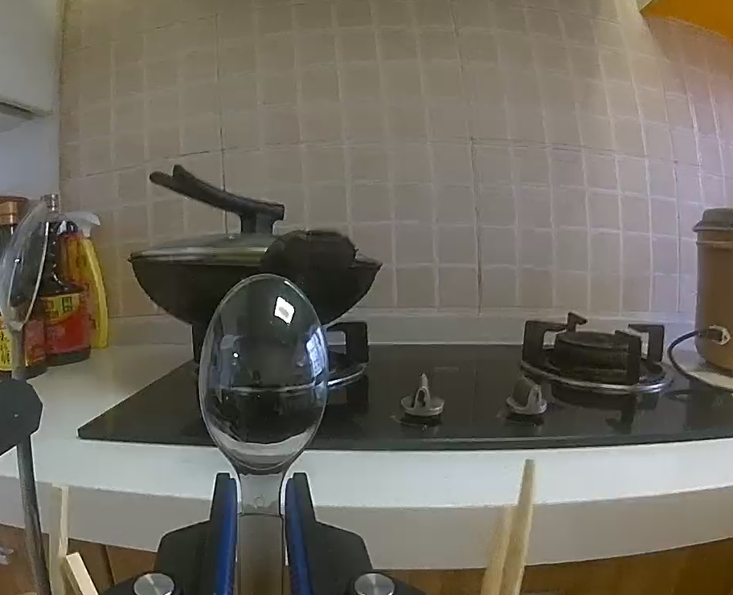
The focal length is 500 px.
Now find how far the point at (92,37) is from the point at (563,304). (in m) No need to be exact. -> It's about 1.07 m.
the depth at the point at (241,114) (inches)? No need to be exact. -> It's 33 in away.
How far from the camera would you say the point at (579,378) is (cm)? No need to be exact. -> It's 54 cm away.
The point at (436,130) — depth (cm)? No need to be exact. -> That's 85 cm.
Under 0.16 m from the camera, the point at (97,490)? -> No.
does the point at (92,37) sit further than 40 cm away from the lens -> Yes.
